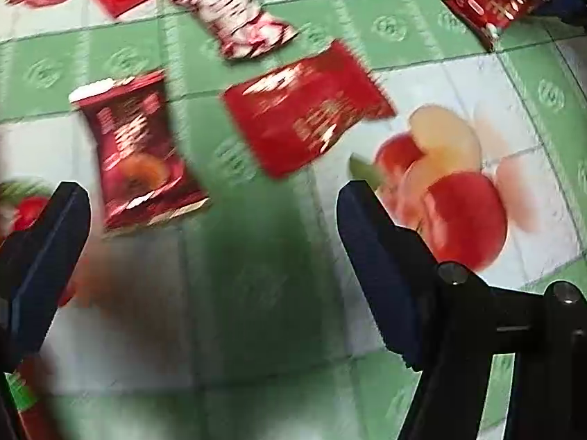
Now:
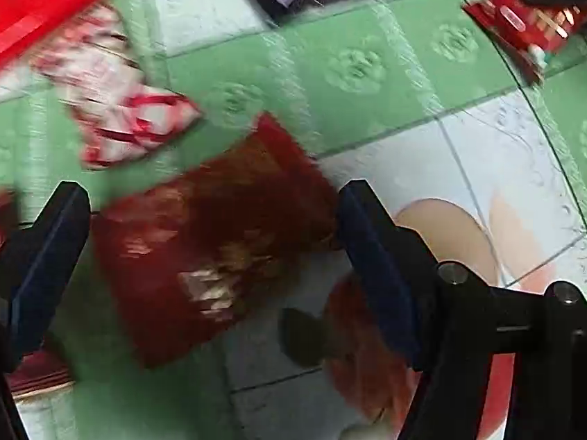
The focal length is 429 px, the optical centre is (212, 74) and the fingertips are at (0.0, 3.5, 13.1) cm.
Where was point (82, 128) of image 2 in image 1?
[215, 37]
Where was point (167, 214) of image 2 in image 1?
[280, 87]
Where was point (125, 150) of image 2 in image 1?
[248, 52]
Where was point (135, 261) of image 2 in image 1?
[260, 114]
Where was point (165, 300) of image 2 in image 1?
[282, 137]
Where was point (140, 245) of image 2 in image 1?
[263, 104]
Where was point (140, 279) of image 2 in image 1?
[265, 124]
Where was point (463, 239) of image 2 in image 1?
[456, 132]
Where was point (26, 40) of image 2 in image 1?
out of view
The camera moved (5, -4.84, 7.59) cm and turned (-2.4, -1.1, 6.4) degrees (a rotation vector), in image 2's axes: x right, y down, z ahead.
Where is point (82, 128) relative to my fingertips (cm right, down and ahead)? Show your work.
Match in image 1: (215, 37)
Lens distortion: small
With the camera's turn undone = (215, 37) rotated by (2.4, 1.1, -6.4) degrees = (218, 18)
Shift in x = 218 - 82 = 136 px
Pixels from centre = 218 - 212 = 6 px
Depth = (focal length * move right - pixels from centre * move ahead) / shift = (429 * 5 - 6 * 7.59) / 136 = (2145 - 45.54) / 136 = 2099.46 / 136 = 15.4 cm
Right of the camera = (x - centre x) * depth / focal length = (82 - 212) * 15.4 / 429 = -4.7 cm
Down from the camera = (y - centre y) * depth / focal length = (128 - 74) * 15.4 / 429 = 1.9 cm
Offset = (right, down, depth) - fingertips = (-4.7, 1.9, 15.4) - (0.0, 3.5, 13.1) = (-4.7, -1.6, 2.3) cm
Would the fingertips close on that exact spot? no
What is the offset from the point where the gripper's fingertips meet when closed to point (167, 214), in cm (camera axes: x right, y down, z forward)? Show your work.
Match in image 1: (280, 87)
Lens distortion: small
With the camera's turn undone = (280, 87) rotated by (2.4, 1.1, -6.4) degrees = (288, 61)
Shift in y = 61 - 214 = -153 px
Pixels from centre = 61 - 74 = -13 px
Depth = (focal length * move down - pixels from centre * move ahead) / shift = (429 * (-4.84) - (-13) * 7.59) / (-153) = (-2076.36 - (-98.67)) / (-153) = -1977.69 / (-153) = 12.9 cm
Right of the camera ≈ -1.4 cm
Down from the camera ≈ 4.4 cm
Offset = (right, down, depth) - fingertips = (-1.4, 4.4, 12.9) - (0.0, 3.5, 13.1) = (-1.4, 0.9, -0.2) cm
Would the fingertips close on that exact spot? yes
